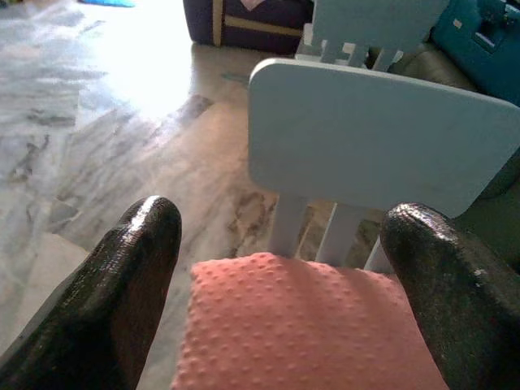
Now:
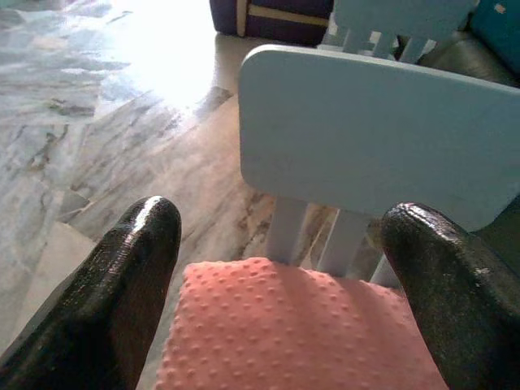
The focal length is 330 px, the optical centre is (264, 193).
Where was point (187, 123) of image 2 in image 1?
[171, 131]
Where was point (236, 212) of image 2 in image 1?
[225, 216]
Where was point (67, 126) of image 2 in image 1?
[47, 136]
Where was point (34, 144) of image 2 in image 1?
[14, 155]
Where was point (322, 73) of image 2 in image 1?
[324, 83]
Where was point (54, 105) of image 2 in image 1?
[33, 115]
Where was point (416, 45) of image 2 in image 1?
[387, 55]
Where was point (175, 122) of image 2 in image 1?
[159, 130]
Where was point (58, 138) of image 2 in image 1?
[39, 148]
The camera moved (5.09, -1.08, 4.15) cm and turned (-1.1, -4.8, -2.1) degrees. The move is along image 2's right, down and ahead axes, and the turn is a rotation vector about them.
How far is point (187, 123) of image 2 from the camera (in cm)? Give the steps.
Match in image 1: (171, 131)
Lens distortion: small
Without the rotation = (171, 131) rotated by (1.1, 4.8, 2.1) degrees = (202, 123)
Disparity in x = 202 − 187 = 15 px
Pixels from centre = 202 − 264 = -62 px
Depth = (focal length × move right − pixels from centre × move ahead) ÷ disparity = (330 × 5.09 − (-62) × 4.15) ÷ 15 = (1679.7 − (-257.3)) ÷ 15 = 1937 ÷ 15 = 129.1 cm
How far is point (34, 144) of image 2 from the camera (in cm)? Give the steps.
Match in image 1: (14, 155)
Lens distortion: small
Without the rotation = (14, 155) rotated by (1.1, 4.8, 2.1) degrees = (56, 143)
Disparity in x = 56 − 34 = 22 px
Pixels from centre = 56 − 264 = -208 px
Depth = (focal length × move right − pixels from centre × move ahead) ÷ disparity = (330 × 5.09 − (-208) × 4.15) ÷ 22 = (1679.7 − (-863.2)) ÷ 22 = 2542.9 ÷ 22 = 115.6 cm
